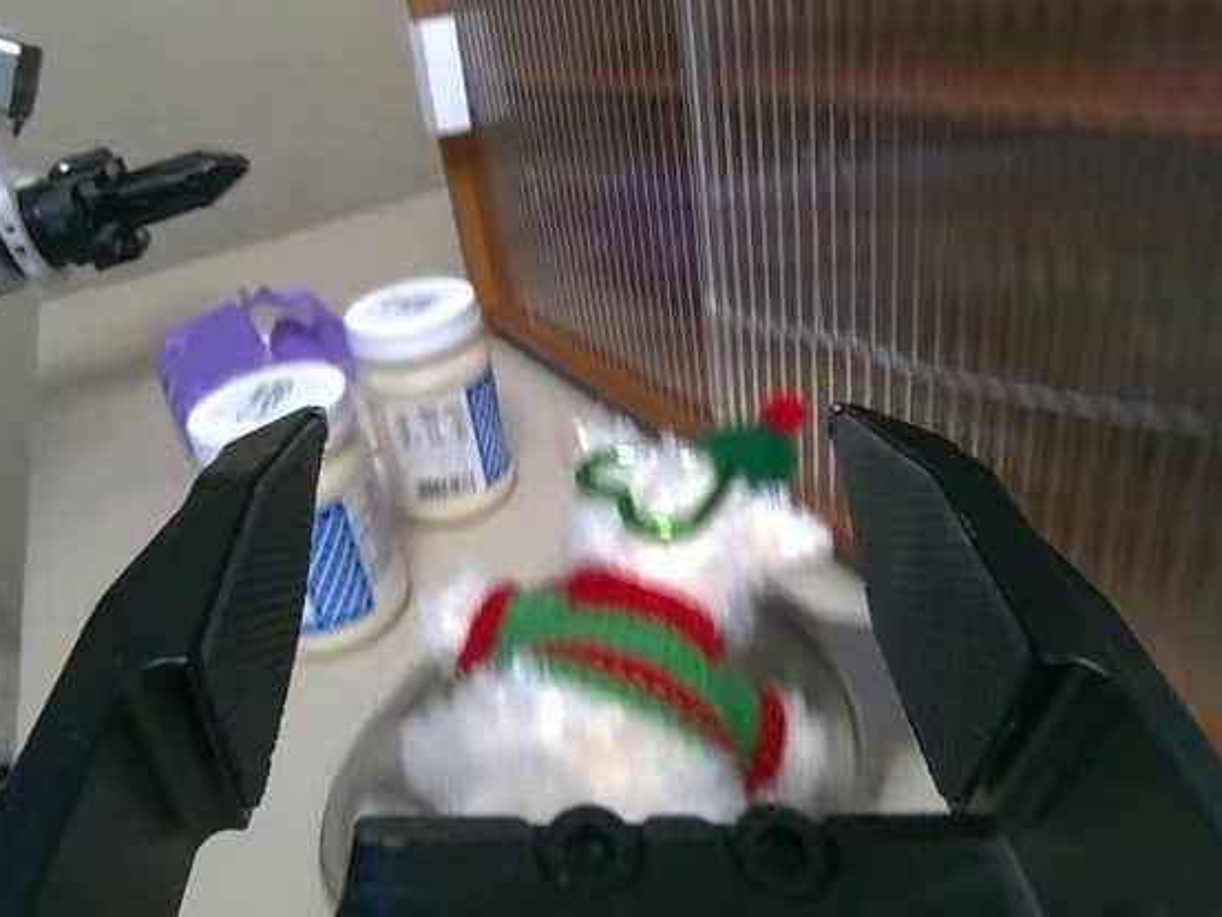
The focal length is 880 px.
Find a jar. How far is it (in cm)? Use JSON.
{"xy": [418, 336], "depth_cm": 33.8}
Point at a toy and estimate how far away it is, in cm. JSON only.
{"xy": [599, 694], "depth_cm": 20.2}
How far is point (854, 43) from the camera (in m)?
0.23
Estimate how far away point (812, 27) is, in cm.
23.9
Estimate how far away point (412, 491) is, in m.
0.37
